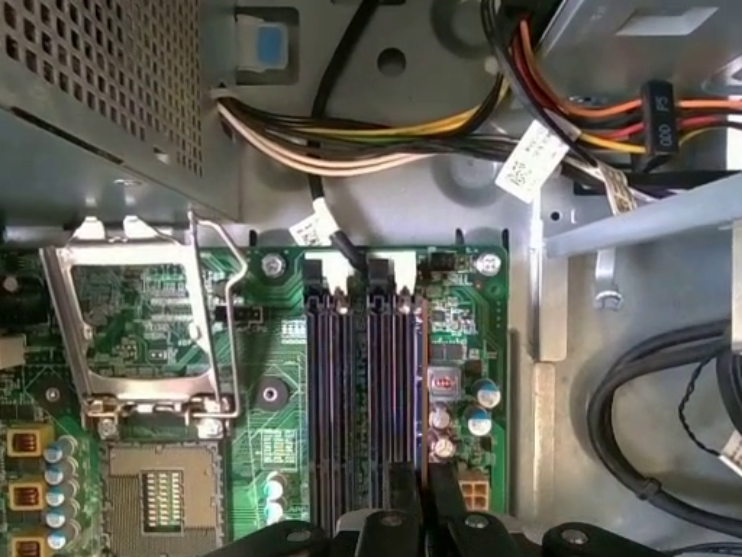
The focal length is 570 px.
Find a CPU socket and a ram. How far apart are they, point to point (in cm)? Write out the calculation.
CPU socket: pixel (157, 508), depth: about 19.5 cm
Ram: pixel (423, 396), depth: about 18.8 cm
Difference across the image: about 9.9 cm
Depth difference = 19.5 - 18.8 = 0.7 cm
Straight-line distance = sqrt(difference across the image^2 + depth difference^2) = sqrt(9.9^2 + 0.7^2) = 9.9 cm
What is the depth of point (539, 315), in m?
0.197
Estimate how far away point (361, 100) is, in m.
0.198
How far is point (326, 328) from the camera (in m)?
0.186
